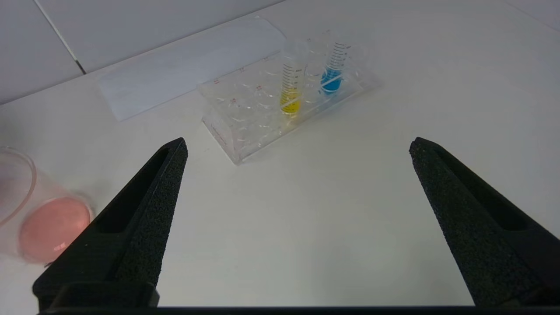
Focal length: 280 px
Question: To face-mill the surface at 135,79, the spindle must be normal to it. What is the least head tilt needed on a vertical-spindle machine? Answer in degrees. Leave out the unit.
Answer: 6

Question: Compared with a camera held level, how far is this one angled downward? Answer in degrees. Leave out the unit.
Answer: 60

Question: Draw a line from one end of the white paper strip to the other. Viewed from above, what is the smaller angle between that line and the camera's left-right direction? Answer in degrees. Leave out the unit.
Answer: 38

